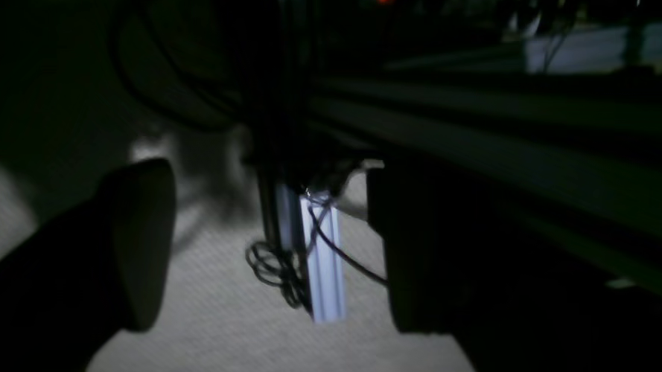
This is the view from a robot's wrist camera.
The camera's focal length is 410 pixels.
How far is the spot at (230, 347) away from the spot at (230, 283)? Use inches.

4.3 in

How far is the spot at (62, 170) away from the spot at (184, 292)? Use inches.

8.3 in

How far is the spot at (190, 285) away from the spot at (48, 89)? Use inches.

11.0 in

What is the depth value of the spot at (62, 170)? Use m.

0.417 m

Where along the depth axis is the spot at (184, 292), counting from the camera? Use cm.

51.2 cm

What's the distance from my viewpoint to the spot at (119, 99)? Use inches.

16.2 in

